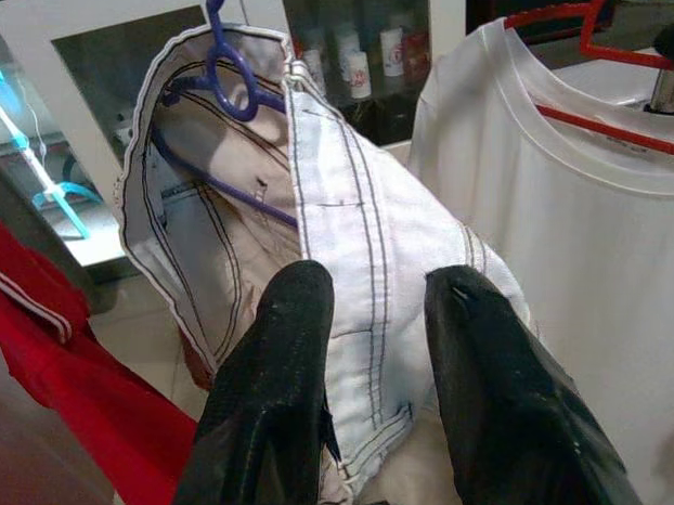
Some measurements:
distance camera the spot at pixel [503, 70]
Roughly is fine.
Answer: around 316 mm
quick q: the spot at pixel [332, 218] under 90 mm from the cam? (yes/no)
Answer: no
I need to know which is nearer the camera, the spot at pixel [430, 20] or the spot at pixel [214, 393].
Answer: the spot at pixel [214, 393]
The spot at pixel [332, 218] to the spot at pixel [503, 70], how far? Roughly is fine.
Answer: around 244 mm
